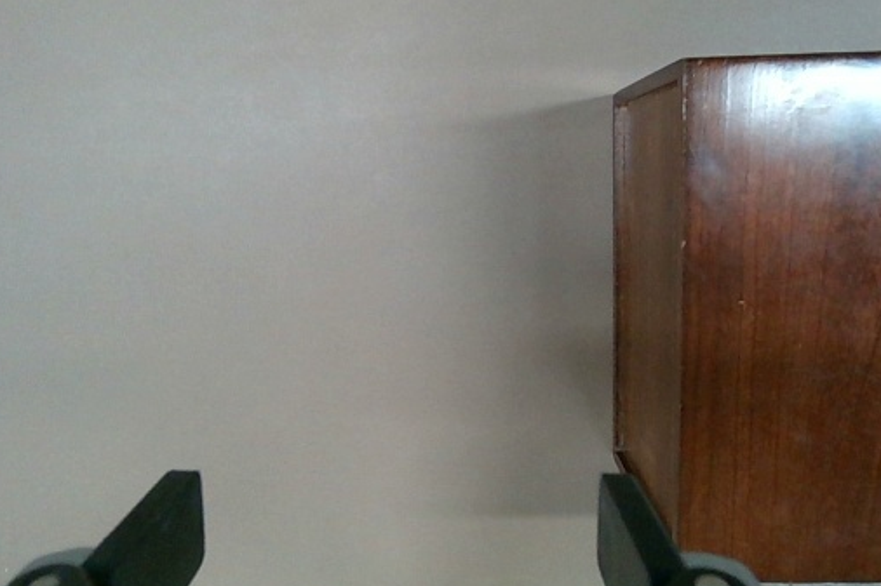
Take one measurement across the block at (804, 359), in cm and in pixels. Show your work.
True size ≈ 34.2 cm
Edge pixels: (804, 56), (804, 581)
Size in the image = 581 - 56 = 525 px
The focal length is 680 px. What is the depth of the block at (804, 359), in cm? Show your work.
Distance = focal length × true size / size in the image = 680 × 34.2 / 525 = 44.3 cm
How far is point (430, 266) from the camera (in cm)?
64.0
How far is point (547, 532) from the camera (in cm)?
66.7
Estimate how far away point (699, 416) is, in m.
0.435
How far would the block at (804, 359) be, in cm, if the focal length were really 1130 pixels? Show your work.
Distance = focal length × true size / size in the image = 1130 × 34.2 / 525 = 73.6 cm
